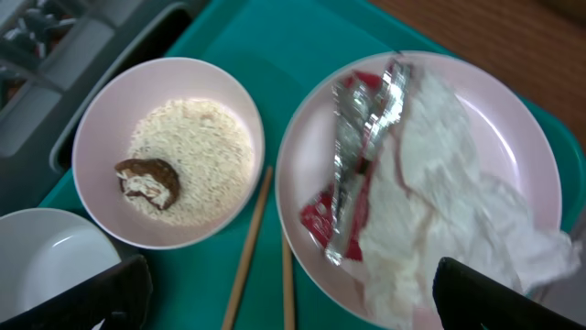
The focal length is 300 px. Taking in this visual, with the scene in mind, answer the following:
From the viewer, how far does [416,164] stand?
0.670 ft

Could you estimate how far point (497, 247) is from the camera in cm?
19.6

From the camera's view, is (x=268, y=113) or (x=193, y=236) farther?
(x=268, y=113)

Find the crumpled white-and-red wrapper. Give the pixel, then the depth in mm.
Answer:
(413, 183), 204 mm

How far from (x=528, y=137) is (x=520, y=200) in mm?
43

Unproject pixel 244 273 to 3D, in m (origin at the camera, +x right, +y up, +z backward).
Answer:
(-0.033, -0.078, -0.211)

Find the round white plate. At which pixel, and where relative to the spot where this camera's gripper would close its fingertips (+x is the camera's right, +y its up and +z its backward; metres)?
(513,119), offset (0.155, 0.065, -0.110)

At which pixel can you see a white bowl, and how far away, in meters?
(96, 137), 0.193 meters

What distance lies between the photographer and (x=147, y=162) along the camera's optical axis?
0.659 feet

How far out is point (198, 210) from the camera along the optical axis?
0.653ft

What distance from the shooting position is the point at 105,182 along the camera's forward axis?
19.4cm

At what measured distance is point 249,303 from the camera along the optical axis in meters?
0.209

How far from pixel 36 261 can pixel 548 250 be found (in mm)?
349

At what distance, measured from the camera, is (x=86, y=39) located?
185mm

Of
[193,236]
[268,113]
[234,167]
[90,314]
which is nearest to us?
[90,314]

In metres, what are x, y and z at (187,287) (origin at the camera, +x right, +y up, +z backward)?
(-0.074, -0.089, -0.213)

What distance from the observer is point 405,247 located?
8.04 inches

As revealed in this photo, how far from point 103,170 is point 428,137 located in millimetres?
220

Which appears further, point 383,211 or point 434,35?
point 434,35

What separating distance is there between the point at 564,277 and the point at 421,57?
17.9 centimetres
